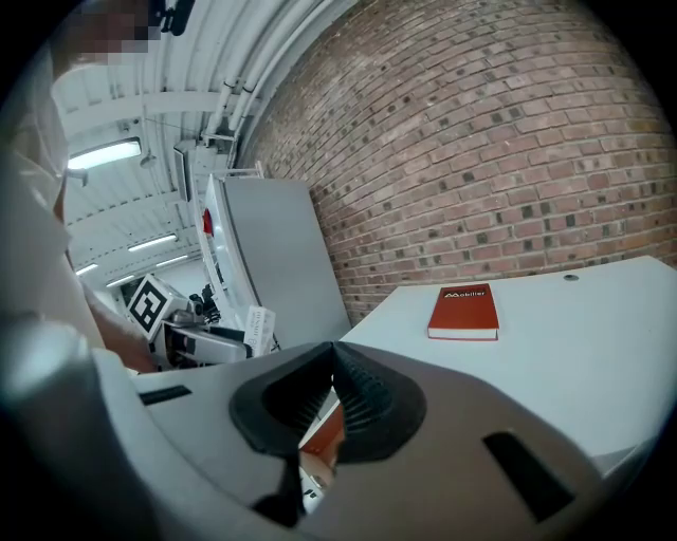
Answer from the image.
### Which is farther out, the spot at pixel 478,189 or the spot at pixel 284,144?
the spot at pixel 284,144

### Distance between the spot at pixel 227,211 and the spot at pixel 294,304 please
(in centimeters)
55.0 cm

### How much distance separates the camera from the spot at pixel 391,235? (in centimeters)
75.6 cm

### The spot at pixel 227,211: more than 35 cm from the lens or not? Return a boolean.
true

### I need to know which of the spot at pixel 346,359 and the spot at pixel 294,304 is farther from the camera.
the spot at pixel 294,304

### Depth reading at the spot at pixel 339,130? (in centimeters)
74.2 cm

